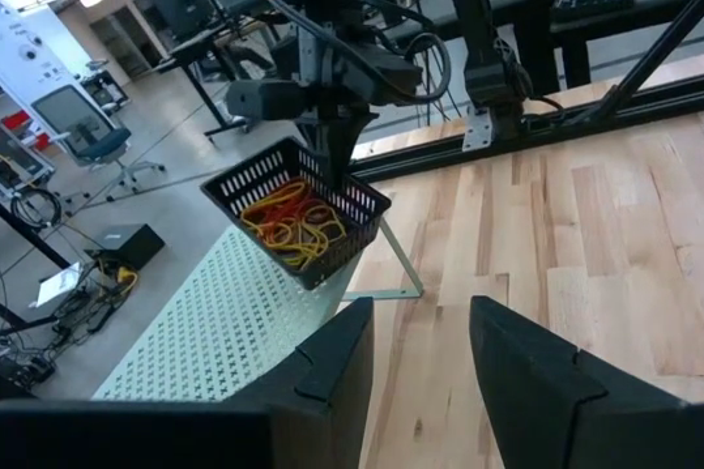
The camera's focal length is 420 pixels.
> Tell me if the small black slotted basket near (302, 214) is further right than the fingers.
no
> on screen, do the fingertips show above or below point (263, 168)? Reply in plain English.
The fingertips appear below point (263, 168) in the image.
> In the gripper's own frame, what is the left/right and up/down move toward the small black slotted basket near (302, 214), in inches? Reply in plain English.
In the gripper frame, pointing the fingers straight at the small black slotted basket near (302, 214) calls for a shift of 3.8 inches to the left and 2.7 inches down.
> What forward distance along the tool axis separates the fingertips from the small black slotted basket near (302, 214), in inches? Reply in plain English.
Only counting the approach direction, the small black slotted basket near (302, 214) is forward of the fingertip plane by 12.3 inches.
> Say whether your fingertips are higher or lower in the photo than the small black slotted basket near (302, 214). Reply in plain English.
In the photo, the fingertips appear lower than the small black slotted basket near (302, 214).
